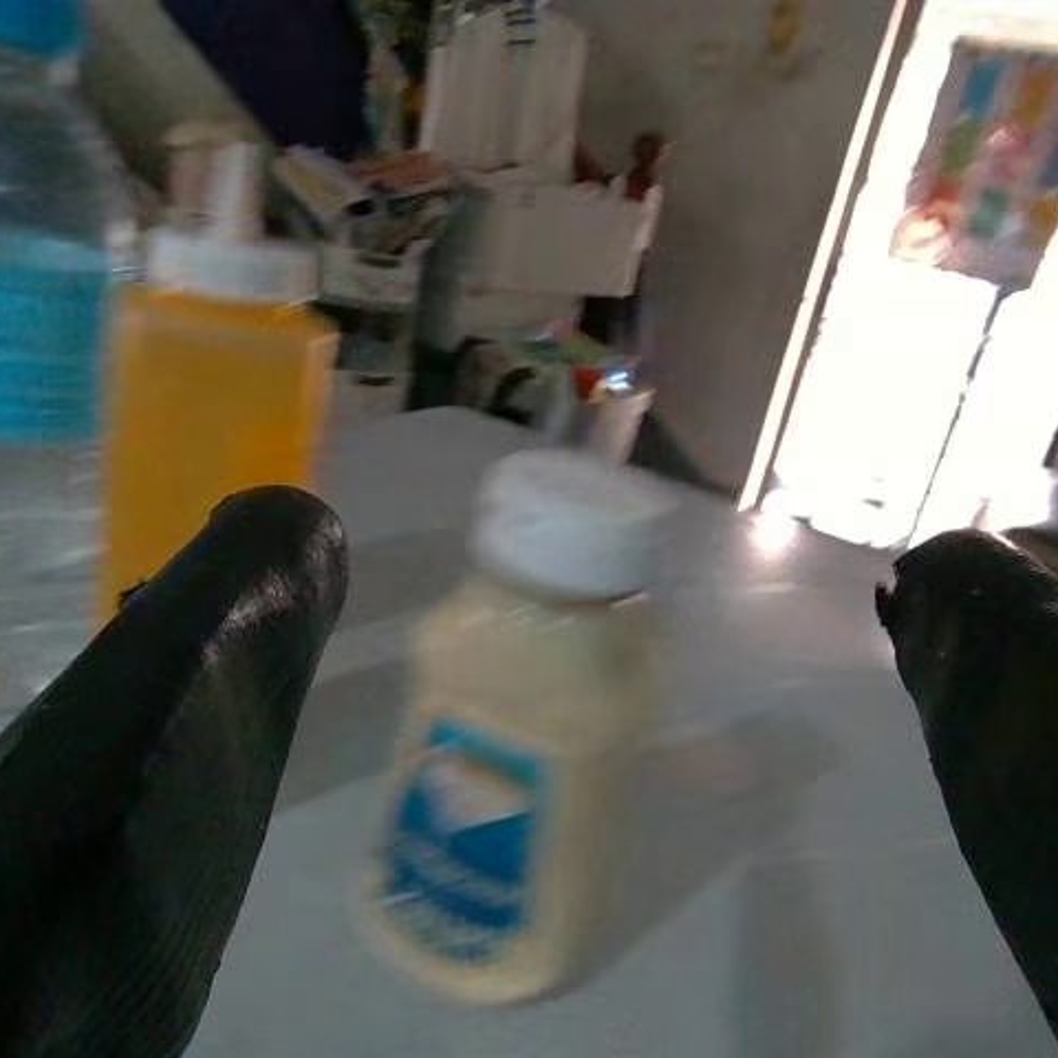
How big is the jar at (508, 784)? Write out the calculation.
Actual size: about 13.8 cm
Edge pixels: (459, 996), (586, 455)
Size in pixels = sqrt((586 - 459)^2 + (996 - 455)^2) = 556 px
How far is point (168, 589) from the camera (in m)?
0.075
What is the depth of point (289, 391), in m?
0.215
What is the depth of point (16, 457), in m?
0.255
